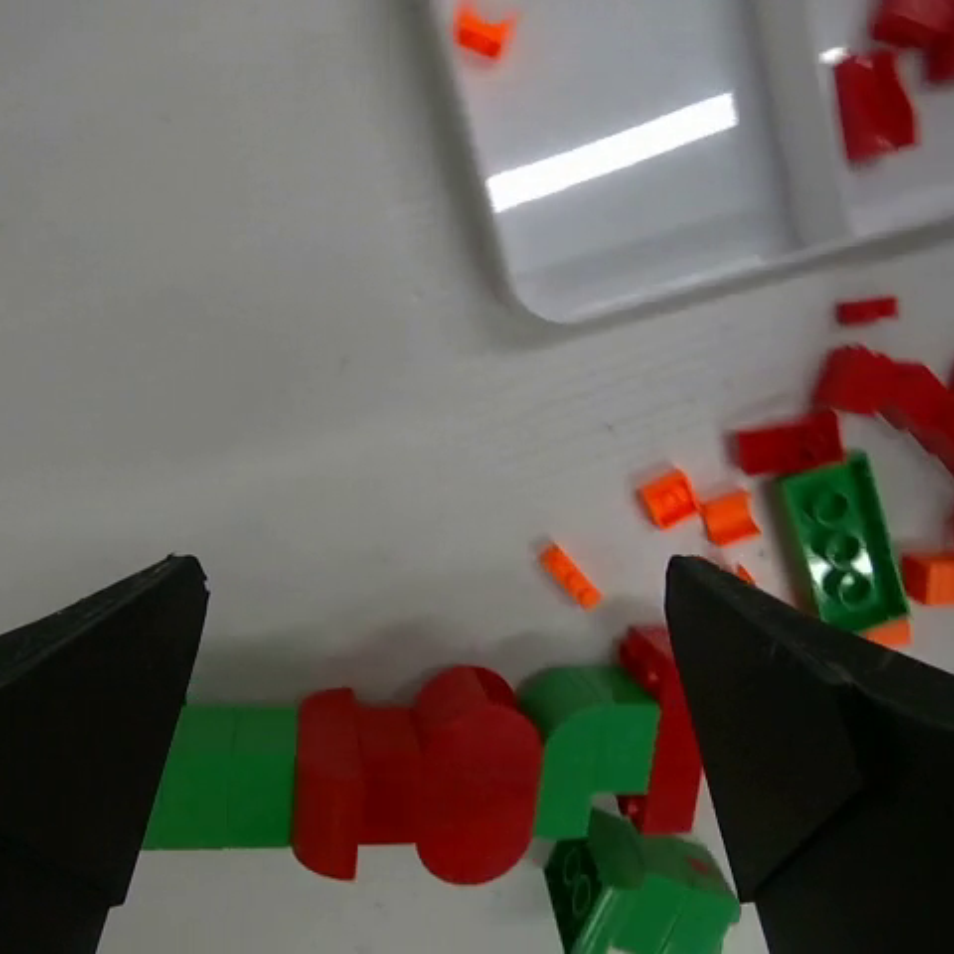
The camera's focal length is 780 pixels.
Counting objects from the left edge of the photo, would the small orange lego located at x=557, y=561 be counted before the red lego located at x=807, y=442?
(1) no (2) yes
2
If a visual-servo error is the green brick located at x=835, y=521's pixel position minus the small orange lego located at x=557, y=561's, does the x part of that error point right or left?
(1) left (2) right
2
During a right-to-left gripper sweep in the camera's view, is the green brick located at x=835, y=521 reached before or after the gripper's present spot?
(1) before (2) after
1
